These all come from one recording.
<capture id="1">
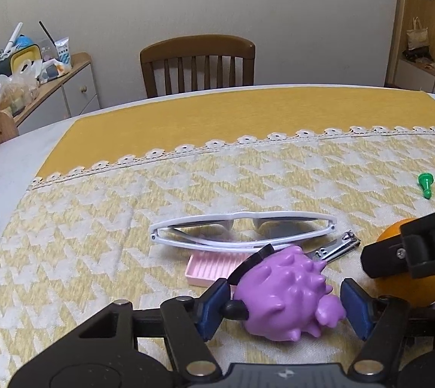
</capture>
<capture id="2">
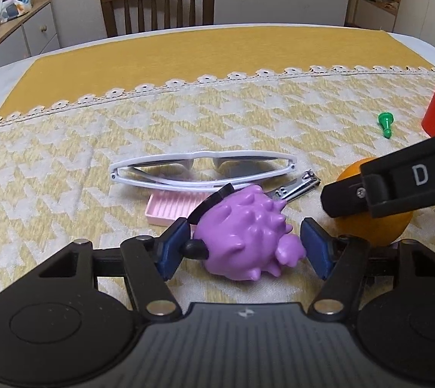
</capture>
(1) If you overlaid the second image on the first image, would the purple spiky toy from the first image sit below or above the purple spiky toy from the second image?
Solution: below
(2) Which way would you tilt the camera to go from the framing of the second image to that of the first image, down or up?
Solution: up
